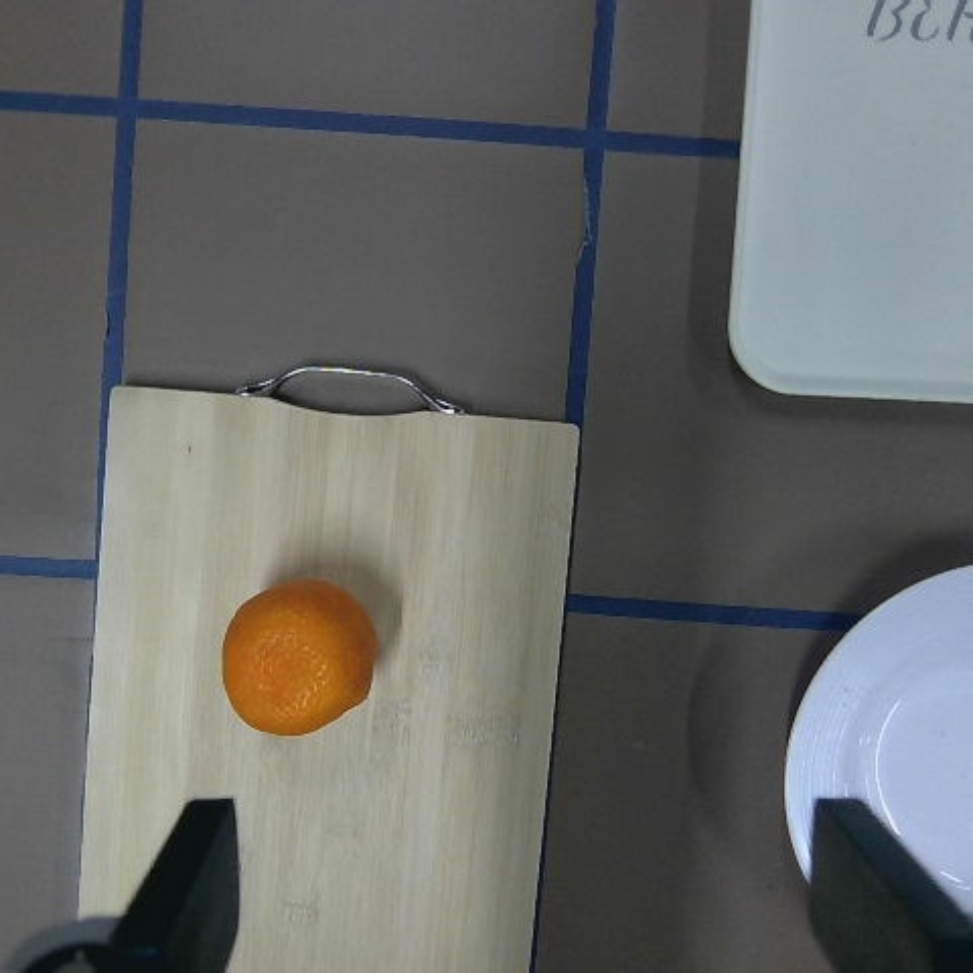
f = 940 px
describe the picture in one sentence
A gripper camera looks down at a dark surface marked with blue tape lines, with an orange fruit on a wooden cutting board and white items partly in view on the right.
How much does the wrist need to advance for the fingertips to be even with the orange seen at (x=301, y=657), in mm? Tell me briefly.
256 mm along the approach axis.
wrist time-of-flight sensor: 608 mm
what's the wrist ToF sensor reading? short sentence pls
The wrist time-of-flight sensor reads 608 mm.
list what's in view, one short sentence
There's an orange fruit, a wooden cutting board with a metal handle, a white plate, a pale rounded-corner tray or lid, blue tape lines and two dark gripper fingers.
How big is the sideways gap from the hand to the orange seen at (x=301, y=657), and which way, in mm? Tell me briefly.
Around 78 mm to the left.
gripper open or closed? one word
Open
